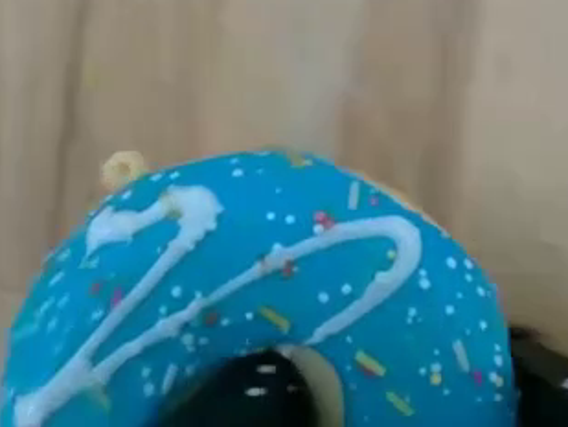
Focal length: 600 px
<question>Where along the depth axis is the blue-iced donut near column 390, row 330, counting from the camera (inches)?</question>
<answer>about 3.2 in</answer>
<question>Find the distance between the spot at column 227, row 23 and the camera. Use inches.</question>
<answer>about 4.1 in</answer>
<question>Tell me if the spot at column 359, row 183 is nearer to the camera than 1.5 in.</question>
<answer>no</answer>
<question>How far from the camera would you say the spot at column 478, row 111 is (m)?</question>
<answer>about 0.096 m</answer>
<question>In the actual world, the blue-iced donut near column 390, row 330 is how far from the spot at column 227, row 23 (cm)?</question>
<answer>about 5.9 cm</answer>
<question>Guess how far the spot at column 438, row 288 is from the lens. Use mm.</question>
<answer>about 82 mm</answer>
